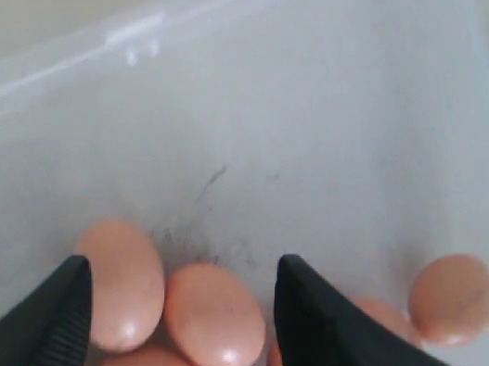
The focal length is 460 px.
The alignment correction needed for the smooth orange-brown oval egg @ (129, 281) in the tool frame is 3 centimetres left and 4 centimetres down.
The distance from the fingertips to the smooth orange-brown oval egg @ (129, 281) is 8 centimetres.
